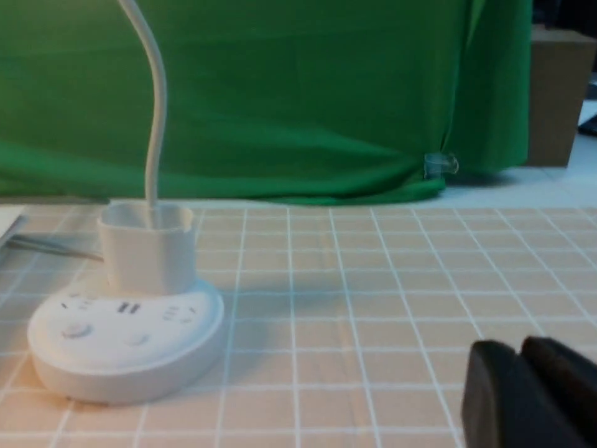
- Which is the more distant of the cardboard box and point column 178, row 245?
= cardboard box
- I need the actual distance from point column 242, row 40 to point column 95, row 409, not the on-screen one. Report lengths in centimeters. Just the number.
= 39.3
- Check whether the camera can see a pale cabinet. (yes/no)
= no
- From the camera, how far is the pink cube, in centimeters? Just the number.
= pink cube not visible
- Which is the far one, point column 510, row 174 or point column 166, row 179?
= point column 510, row 174
